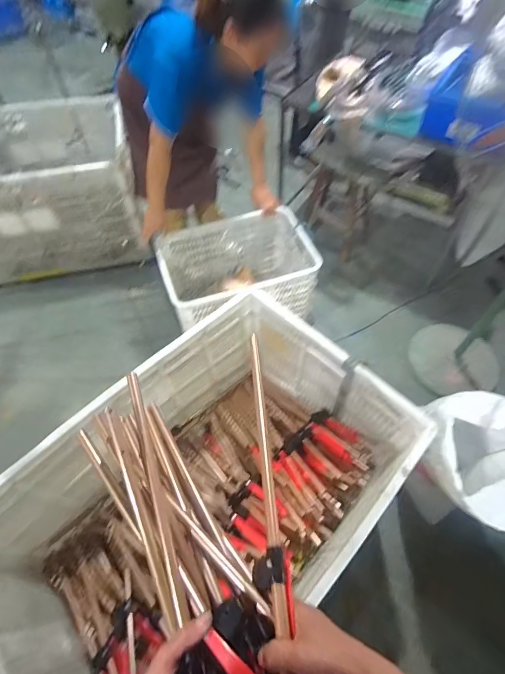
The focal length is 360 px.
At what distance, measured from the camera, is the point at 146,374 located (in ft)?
3.44

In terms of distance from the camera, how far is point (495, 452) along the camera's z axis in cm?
111.9

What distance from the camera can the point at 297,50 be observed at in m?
2.29

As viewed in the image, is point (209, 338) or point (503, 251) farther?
point (503, 251)

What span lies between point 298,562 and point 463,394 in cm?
75.9

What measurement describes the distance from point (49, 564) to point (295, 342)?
111.1 cm

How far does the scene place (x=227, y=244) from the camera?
1.80 metres

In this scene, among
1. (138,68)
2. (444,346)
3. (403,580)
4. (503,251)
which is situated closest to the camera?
(403,580)

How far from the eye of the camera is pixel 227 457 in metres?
1.31

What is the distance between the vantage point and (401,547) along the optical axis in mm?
1302

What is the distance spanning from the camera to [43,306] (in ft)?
7.18

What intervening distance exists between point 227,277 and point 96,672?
61.49 inches

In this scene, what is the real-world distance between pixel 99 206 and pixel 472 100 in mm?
1820

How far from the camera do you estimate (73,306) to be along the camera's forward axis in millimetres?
2194

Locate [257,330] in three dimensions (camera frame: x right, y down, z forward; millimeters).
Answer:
(21, -21, 1322)

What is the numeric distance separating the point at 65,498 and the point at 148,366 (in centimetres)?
50.0

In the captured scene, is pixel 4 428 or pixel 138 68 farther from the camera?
pixel 4 428

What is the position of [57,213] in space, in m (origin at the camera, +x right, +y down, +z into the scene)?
(-1.009, -0.639, 1.921)

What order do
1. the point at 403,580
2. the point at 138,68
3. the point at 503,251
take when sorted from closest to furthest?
the point at 403,580 → the point at 138,68 → the point at 503,251

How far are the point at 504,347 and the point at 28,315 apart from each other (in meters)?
2.71

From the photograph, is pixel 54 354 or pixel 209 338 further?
pixel 54 354

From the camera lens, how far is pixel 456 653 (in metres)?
1.21

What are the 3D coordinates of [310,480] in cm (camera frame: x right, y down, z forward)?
(18.2, 45.1, 111.6)
